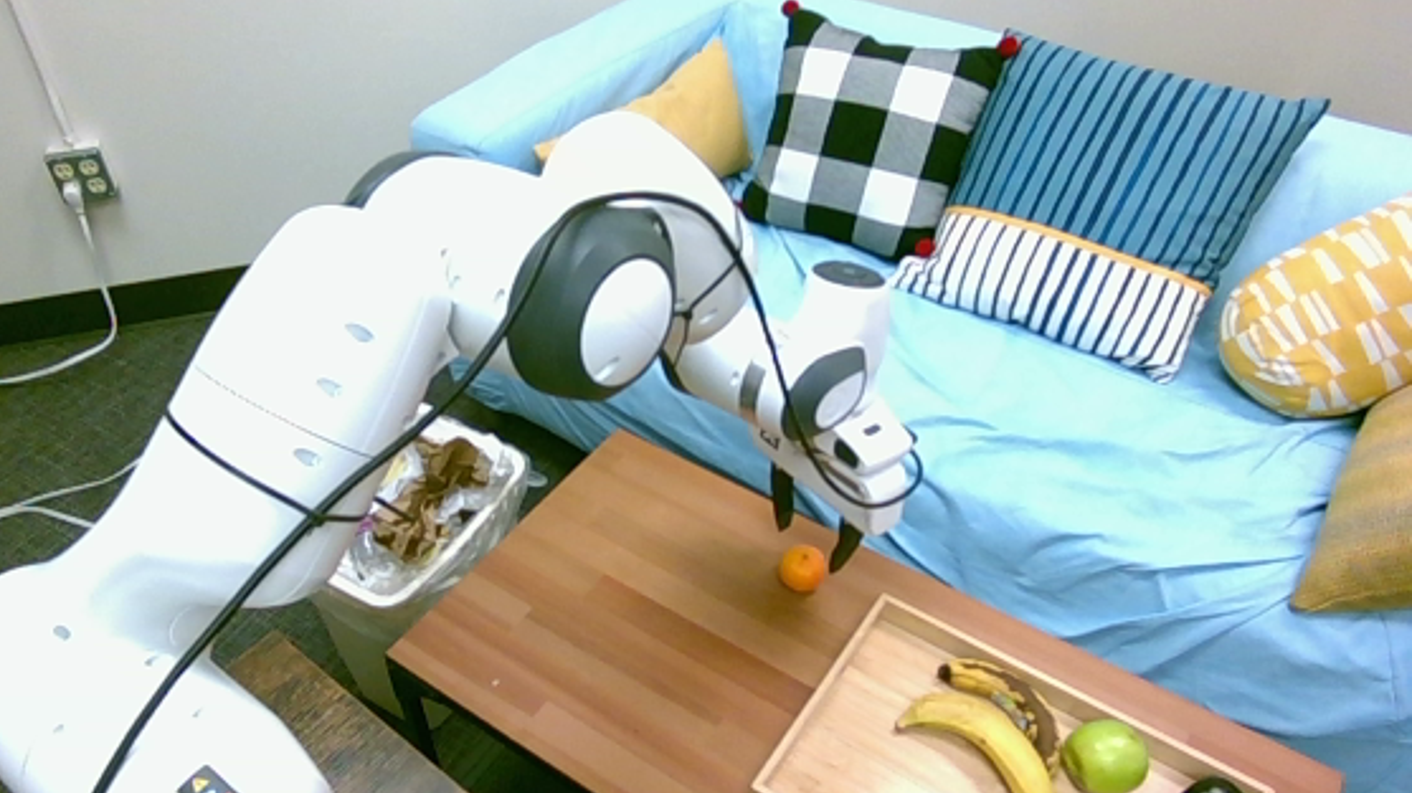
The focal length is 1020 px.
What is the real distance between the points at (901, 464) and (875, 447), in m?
0.041
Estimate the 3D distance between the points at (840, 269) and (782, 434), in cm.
16.0
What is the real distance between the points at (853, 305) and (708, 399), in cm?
15.2
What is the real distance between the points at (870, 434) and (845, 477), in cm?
6.3
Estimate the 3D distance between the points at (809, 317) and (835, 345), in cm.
3.4
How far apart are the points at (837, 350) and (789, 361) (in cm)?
4.6
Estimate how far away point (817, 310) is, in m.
0.902
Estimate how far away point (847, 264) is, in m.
0.935
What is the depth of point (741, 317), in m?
0.699
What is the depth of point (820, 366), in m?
0.878
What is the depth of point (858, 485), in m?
1.016
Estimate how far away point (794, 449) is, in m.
1.083
